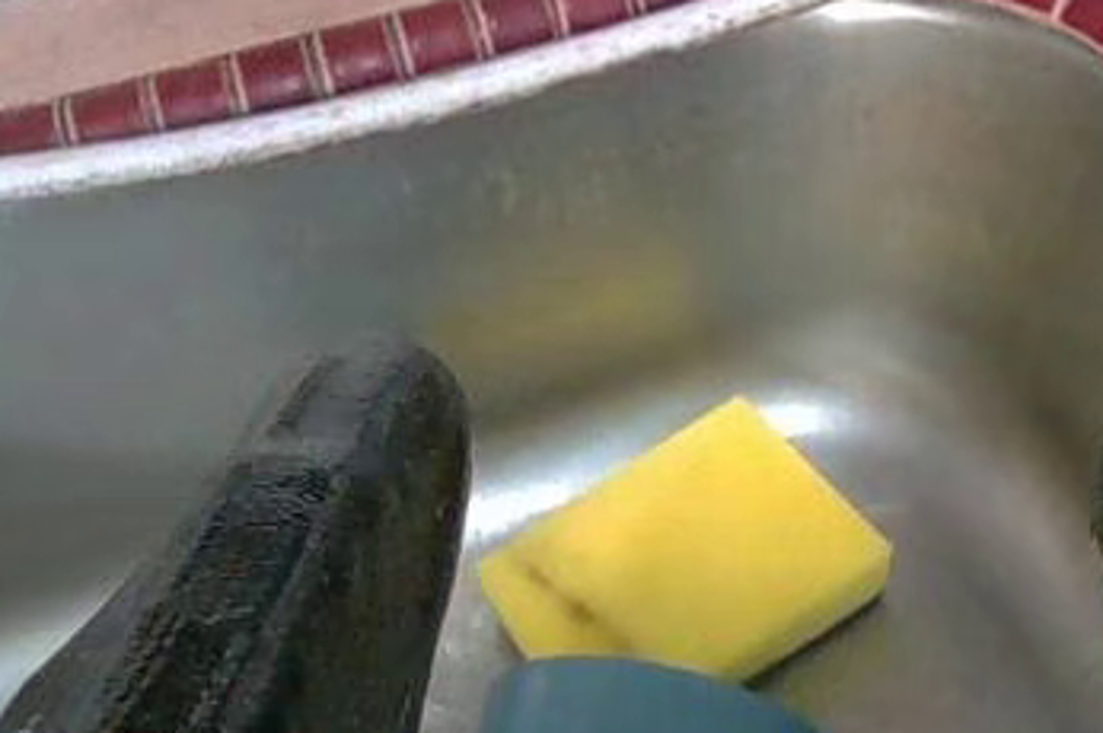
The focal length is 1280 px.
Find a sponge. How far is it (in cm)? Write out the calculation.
Location: (718, 552)
Edge pixels: (624, 470), (754, 675)
Span in pixels = √((754 − 624)² + (675 − 470)²) = 243 px
Real span ≈ 6.9 cm
Distance from the camera = focal length × real span ÷ span in pixels = 1280 × 6.9 ÷ 243 = 36.3 cm
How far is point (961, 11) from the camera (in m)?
0.31
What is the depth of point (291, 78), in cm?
30.2
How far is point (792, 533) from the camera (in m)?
0.35
